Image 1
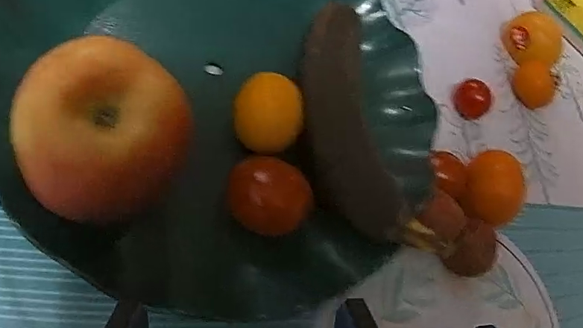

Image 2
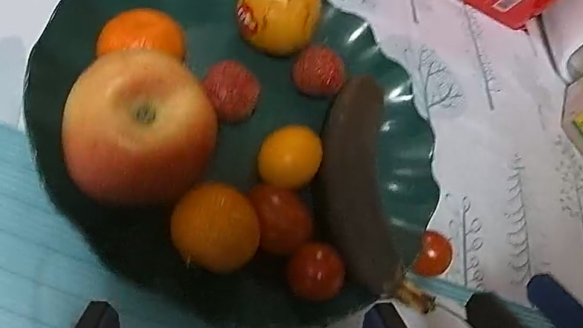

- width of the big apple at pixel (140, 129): 6.5 cm
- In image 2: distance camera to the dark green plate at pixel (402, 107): 29.2 cm
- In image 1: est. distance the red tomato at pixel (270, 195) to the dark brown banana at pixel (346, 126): 5.0 cm
